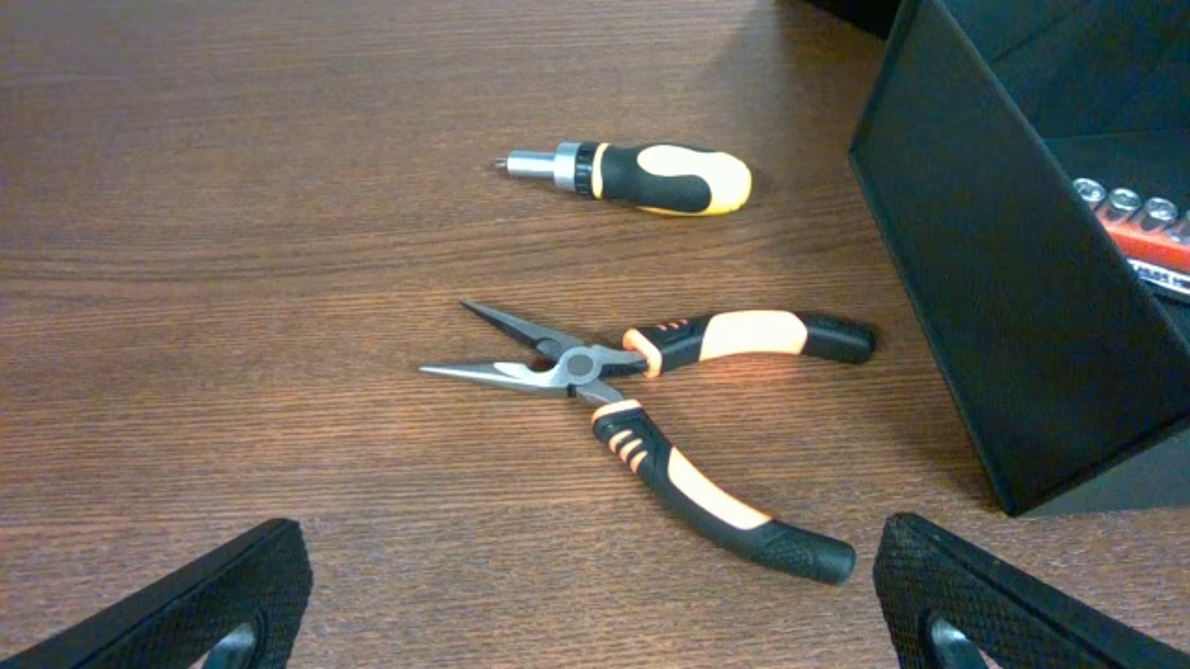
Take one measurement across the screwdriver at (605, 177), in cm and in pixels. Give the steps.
Physical size ≈ 10.9 cm
Edge pixels: (511, 175), (749, 181)
Size in pixels = sqrt((749 - 511)^2 + (181 - 175)^2) = 238 px
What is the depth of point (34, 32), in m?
0.38
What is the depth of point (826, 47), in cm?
34.5
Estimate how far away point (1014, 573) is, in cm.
7.1
